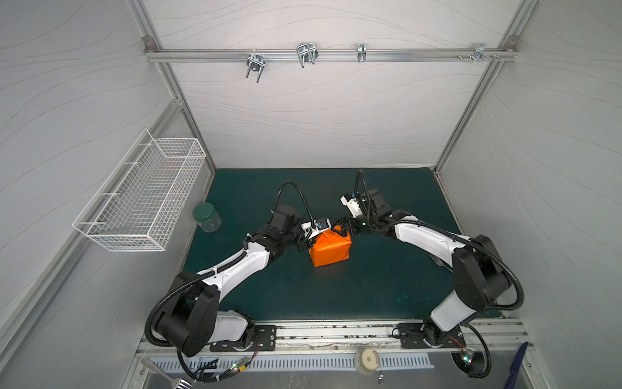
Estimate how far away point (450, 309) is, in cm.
58.3
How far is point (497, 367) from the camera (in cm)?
70.6
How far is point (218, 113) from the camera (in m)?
1.02
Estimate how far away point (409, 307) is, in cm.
82.2
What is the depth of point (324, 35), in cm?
81.4
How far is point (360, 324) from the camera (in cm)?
78.6
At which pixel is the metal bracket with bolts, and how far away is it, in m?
(480, 53), 0.786 m
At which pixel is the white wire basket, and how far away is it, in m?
(139, 205), 0.700 m
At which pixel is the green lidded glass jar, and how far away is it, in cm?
(209, 220), 94.0 cm
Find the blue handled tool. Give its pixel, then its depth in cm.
(517, 362), 71.2 cm
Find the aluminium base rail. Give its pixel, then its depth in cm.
(351, 337), 76.4 cm
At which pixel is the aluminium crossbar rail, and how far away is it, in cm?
(495, 55), 81.6 cm
